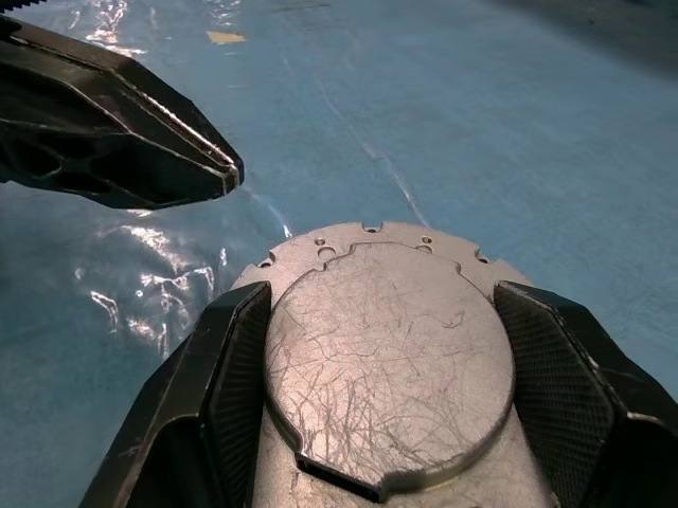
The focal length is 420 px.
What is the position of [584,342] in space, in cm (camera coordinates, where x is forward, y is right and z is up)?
(7.0, 4.2, -1.5)

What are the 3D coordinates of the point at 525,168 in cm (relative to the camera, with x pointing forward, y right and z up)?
(21.1, 9.7, 4.4)

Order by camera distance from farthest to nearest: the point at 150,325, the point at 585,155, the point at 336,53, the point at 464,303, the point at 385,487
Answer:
the point at 336,53 → the point at 585,155 → the point at 150,325 → the point at 464,303 → the point at 385,487

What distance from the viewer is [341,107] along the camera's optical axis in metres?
0.245

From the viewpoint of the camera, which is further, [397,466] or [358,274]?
[358,274]

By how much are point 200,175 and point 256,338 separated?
1.35 inches

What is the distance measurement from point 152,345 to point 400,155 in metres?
0.147

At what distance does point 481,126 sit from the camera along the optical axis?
9.27 inches

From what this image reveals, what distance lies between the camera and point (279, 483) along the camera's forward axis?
73 millimetres

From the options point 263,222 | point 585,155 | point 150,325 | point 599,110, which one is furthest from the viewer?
point 599,110

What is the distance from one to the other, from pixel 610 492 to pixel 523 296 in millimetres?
37

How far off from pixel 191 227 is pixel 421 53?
217 mm

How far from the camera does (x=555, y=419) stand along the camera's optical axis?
0.240 feet

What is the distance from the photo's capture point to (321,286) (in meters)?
0.101

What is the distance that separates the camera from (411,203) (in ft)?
0.628

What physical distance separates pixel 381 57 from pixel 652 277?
21.4cm

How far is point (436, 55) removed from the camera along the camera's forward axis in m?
0.297

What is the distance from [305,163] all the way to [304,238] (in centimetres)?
9.6

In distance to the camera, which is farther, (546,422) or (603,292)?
(603,292)

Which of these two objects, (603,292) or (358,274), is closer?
(358,274)

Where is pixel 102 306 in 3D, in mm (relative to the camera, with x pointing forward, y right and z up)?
(148, -82, -18)

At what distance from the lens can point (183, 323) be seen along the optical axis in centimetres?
14.5

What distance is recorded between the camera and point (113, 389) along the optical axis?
128 mm
